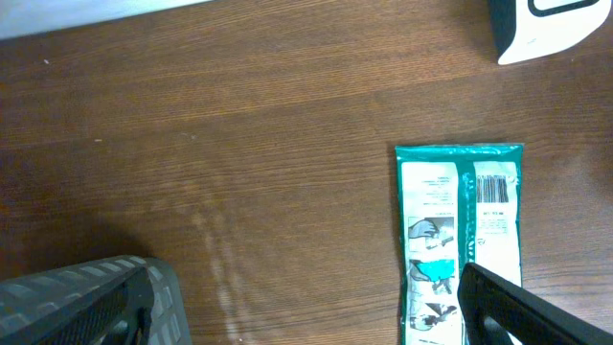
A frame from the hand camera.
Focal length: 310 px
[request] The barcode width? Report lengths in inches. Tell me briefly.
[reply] The width of the barcode is 1.3 inches.
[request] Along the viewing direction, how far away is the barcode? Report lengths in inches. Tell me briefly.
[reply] The depth of the barcode is 13.7 inches.
